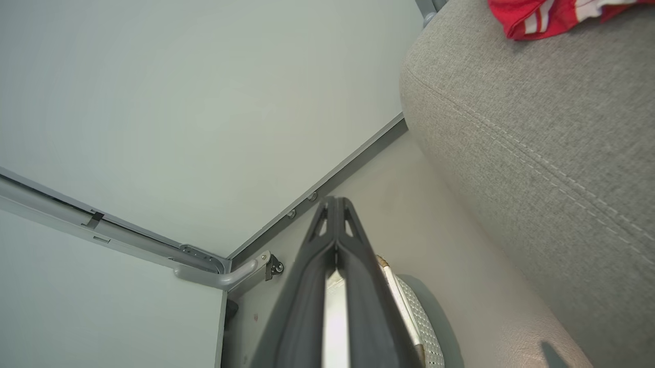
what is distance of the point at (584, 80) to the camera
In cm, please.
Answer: 14.7
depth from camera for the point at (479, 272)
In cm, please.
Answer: 43.1
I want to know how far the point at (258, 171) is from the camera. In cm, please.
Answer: 70.9
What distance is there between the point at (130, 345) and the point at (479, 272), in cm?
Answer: 73.8
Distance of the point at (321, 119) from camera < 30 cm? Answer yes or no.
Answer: no
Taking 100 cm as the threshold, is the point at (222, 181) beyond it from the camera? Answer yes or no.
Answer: no
